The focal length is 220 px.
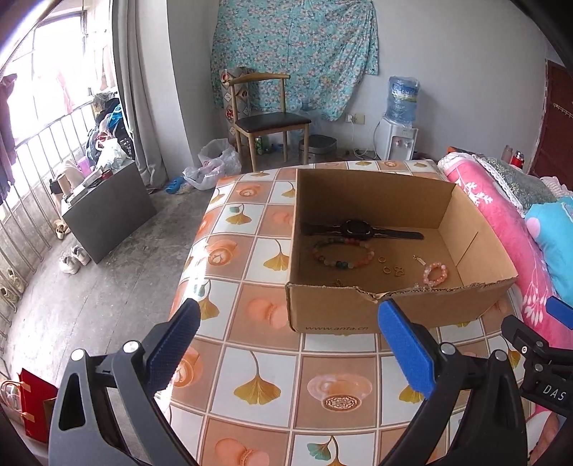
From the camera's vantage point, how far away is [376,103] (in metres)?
1.47

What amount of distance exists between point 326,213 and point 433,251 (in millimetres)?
210

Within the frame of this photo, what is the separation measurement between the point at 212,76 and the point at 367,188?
1.84 metres

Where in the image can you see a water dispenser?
(401, 118)

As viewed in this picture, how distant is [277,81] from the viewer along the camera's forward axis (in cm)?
142.3

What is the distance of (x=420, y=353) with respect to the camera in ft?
0.21

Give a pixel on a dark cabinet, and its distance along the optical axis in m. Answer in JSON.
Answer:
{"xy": [104, 212], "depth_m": 0.905}

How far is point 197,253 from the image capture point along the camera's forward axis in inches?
15.06

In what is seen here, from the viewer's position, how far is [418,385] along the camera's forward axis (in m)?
0.06

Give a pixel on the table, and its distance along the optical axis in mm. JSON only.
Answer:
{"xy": [251, 358], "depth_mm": 239}

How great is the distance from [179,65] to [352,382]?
170.4cm

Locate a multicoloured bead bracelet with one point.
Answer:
(342,255)

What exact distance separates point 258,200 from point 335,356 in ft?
1.14

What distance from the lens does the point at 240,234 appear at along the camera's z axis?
39.4 cm

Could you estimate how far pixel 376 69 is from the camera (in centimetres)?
124.8

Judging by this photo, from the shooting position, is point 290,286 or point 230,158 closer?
point 290,286

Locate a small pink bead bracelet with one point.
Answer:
[435,272]

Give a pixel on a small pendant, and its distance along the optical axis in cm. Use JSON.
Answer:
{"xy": [418, 259], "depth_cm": 32.5}

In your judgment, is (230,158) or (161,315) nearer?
(161,315)

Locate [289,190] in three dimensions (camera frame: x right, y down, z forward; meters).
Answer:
(0.006, -0.117, 0.496)

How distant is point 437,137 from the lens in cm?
155.8

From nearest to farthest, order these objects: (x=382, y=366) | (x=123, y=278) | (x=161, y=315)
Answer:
(x=382, y=366) → (x=161, y=315) → (x=123, y=278)

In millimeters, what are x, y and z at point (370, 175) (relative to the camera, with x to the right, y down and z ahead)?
(132, -105, 321)
